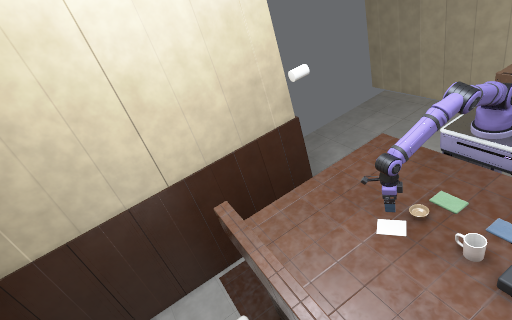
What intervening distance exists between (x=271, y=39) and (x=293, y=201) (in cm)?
111.8

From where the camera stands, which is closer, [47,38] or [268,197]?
[47,38]

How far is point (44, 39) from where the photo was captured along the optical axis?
148.9 cm

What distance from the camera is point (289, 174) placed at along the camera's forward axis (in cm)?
255.8

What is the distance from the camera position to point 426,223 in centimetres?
133.8

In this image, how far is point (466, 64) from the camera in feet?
10.890

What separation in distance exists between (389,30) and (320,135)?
1620 millimetres

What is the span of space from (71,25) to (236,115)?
1.063 metres

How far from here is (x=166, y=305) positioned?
2.412m

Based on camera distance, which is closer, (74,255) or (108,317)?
(74,255)

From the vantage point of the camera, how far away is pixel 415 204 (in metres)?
1.405

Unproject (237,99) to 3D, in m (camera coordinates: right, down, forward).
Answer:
(-0.128, -0.418, 2.105)

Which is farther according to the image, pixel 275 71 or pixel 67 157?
pixel 275 71

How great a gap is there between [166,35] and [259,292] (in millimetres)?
1875

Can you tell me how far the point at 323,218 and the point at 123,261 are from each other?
1.428 meters

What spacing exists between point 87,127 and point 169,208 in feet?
2.448

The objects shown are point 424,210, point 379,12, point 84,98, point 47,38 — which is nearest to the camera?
point 424,210

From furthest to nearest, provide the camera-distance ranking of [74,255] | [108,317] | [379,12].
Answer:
[379,12]
[108,317]
[74,255]

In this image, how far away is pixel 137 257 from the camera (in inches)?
84.10

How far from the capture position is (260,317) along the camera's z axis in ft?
6.987

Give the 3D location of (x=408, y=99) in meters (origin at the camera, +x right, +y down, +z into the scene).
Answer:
(2.020, -0.801, 4.036)

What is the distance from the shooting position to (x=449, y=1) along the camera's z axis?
3158 mm

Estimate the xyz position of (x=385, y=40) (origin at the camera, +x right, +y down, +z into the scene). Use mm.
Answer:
(1722, -1589, 4052)
